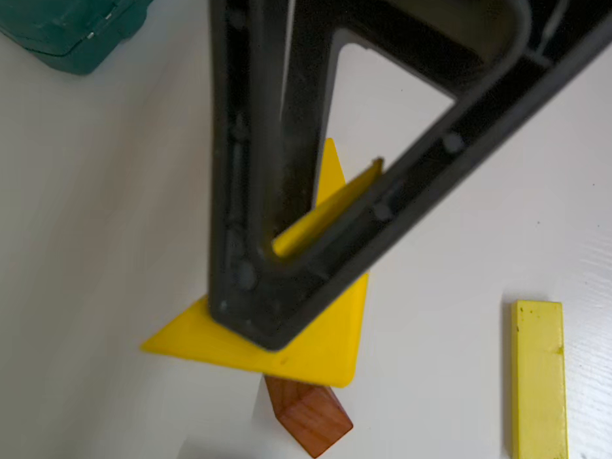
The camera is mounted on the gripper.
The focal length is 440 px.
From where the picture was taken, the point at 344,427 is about 25 cm away.
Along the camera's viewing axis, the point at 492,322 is 26 cm out.
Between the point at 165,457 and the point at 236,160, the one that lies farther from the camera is the point at 165,457.
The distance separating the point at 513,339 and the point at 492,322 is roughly 2 cm.
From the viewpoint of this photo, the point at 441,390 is 25 cm away.
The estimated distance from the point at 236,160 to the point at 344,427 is 21 cm.
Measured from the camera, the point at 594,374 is 24 cm away.
